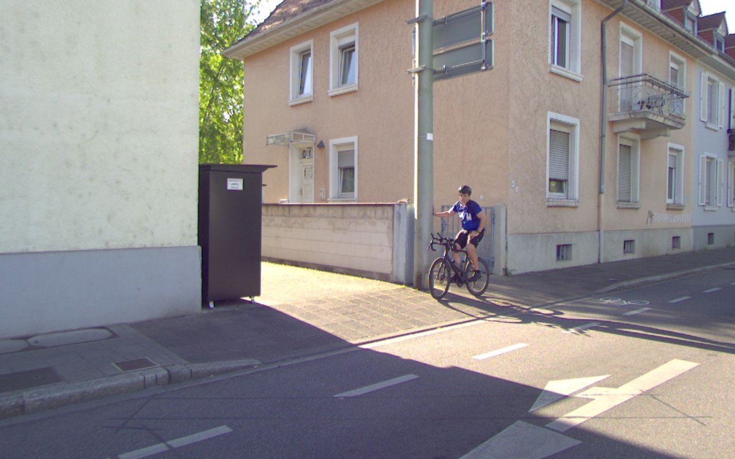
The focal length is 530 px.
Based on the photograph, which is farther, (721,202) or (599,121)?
(721,202)

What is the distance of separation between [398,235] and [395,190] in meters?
4.99

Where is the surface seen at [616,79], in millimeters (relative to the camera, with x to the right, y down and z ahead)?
(7136, -4159, 15752)

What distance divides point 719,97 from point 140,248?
81.5ft

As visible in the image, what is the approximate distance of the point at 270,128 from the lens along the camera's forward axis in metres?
19.2

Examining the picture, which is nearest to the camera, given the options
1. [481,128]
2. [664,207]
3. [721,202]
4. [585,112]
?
[481,128]

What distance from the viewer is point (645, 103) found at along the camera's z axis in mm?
17084

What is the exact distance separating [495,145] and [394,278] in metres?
4.41

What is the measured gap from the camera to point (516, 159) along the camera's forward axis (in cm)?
1250

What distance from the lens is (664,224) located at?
1891cm

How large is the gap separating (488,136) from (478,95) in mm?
1006

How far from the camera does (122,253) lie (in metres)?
6.36

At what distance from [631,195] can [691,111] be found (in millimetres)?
5462

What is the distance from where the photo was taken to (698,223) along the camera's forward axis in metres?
21.4

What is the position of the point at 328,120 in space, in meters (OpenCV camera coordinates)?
(-1.24, -3.32, 16.83)

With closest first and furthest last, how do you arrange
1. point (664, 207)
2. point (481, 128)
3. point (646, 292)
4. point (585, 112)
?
1. point (646, 292)
2. point (481, 128)
3. point (585, 112)
4. point (664, 207)

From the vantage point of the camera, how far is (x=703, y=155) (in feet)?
71.1

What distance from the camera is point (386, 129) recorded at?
15.0 m

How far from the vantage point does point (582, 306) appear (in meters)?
8.95

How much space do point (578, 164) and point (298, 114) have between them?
895 centimetres

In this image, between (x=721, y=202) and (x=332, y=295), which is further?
(x=721, y=202)

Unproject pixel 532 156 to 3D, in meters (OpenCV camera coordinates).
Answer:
(3.92, -1.67, 12.99)

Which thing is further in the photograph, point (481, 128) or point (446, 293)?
point (481, 128)
